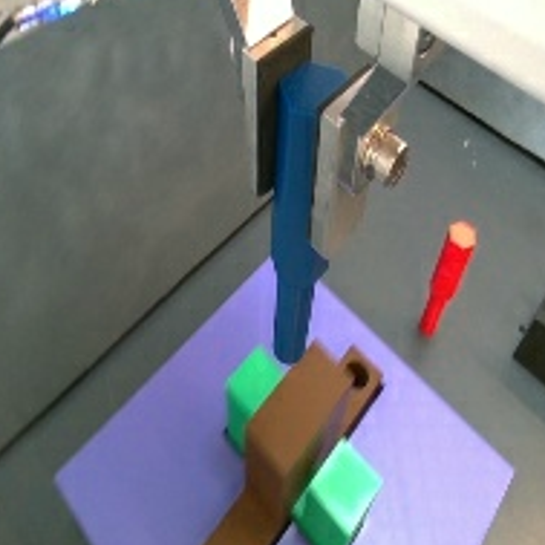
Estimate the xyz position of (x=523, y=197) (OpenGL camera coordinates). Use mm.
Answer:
(303, 68, -542)

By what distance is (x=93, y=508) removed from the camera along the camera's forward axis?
29.4 cm

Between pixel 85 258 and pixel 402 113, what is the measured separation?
432mm

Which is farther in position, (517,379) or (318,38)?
(318,38)

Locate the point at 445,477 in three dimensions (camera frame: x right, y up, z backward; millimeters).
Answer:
(122, -108, -314)

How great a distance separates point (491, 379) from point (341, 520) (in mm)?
240

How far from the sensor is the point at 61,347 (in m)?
0.39

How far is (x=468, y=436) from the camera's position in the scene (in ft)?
1.08

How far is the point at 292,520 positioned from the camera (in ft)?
0.97

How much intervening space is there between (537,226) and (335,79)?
474mm

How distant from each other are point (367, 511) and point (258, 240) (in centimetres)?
26.8

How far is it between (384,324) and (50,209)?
0.32m

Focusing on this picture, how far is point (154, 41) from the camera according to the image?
0.43 m

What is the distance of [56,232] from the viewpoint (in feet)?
1.26

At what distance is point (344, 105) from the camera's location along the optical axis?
0.12 meters

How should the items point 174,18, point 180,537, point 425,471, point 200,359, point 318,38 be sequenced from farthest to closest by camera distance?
point 318,38 > point 174,18 > point 200,359 > point 425,471 > point 180,537

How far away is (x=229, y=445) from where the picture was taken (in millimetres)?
320

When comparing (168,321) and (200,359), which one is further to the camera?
(168,321)

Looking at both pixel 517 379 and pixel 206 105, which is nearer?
pixel 517 379

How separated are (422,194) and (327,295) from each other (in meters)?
0.22

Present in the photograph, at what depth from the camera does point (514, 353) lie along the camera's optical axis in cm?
42.6

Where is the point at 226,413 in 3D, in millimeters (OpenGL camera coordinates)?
(-34, -78, -331)

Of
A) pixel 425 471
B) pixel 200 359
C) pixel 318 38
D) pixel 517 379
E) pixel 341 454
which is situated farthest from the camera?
pixel 318 38
